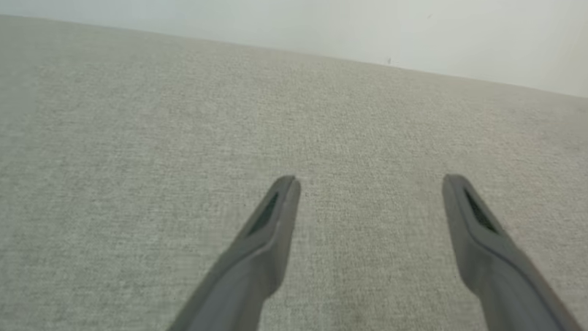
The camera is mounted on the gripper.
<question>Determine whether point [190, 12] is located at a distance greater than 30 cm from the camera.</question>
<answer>Yes</answer>
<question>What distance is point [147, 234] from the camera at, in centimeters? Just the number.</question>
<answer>16.7</answer>
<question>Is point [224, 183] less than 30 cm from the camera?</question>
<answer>Yes</answer>
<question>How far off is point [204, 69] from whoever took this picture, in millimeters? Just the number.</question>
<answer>287</answer>
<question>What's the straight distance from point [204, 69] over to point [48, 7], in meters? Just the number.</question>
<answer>0.434</answer>
